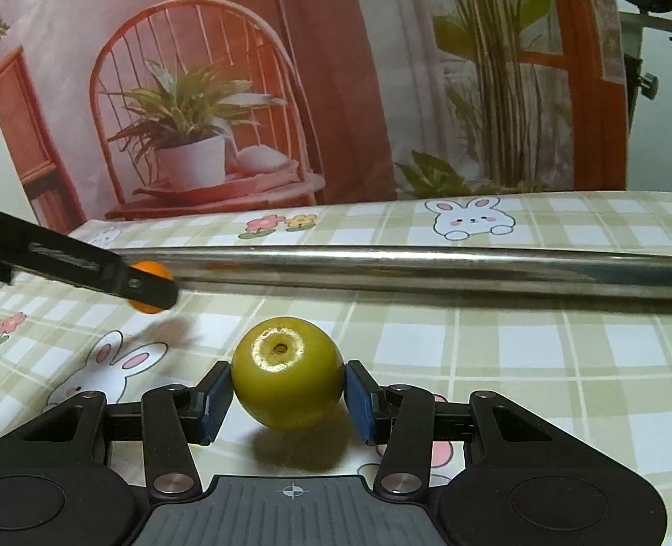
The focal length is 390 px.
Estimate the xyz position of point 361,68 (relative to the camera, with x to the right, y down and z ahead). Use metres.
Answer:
(0.043, -0.290, 0.498)

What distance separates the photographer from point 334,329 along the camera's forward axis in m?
0.231

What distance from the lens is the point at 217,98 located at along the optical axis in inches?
21.81

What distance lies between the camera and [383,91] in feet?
1.682

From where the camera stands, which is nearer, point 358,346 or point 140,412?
point 140,412

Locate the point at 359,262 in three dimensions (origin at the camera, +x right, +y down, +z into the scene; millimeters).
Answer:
(15, -6, 245)

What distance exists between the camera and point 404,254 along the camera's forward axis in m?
0.236

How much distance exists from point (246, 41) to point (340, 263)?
1.441ft

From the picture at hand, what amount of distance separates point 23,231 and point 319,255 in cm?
17.9

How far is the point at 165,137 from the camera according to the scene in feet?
1.984

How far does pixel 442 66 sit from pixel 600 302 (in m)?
0.408

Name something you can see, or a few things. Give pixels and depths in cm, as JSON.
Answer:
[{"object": "yellow-green apple-like fruit", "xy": [288, 378], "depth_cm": 12.3}]

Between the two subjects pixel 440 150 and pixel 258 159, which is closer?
pixel 440 150

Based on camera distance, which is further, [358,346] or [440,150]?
[440,150]

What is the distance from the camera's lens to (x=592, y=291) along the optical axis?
19.2 cm

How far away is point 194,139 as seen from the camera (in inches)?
23.62

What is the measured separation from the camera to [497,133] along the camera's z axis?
1.660 feet

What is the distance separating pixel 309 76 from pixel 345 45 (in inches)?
2.88
